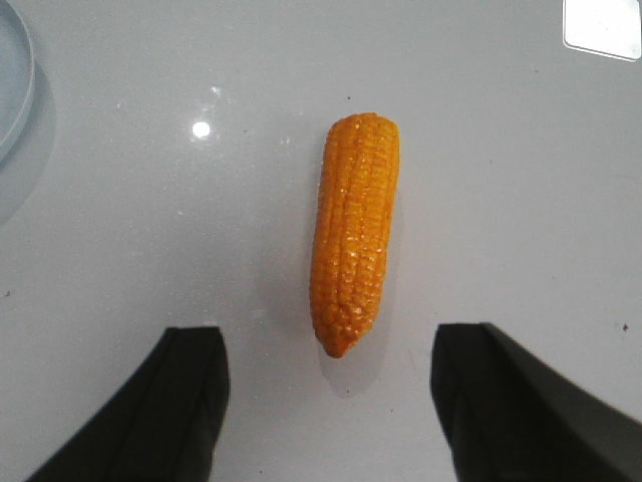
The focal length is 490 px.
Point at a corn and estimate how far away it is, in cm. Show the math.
Location: (359, 175)
Edge pixels: (336, 357), (367, 114)
Size in pixels = √((367 − 336)² + (357 − 114)²) = 245 px
Actual size ≈ 13.3 cm
Depth = focal length × actual size ÷ size in pixels = 490 × 13.3 ÷ 245 = 26.6 cm
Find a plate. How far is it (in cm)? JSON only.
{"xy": [16, 52], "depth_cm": 32.1}
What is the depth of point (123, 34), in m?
0.333
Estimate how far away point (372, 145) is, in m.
0.267
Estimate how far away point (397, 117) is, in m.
0.326
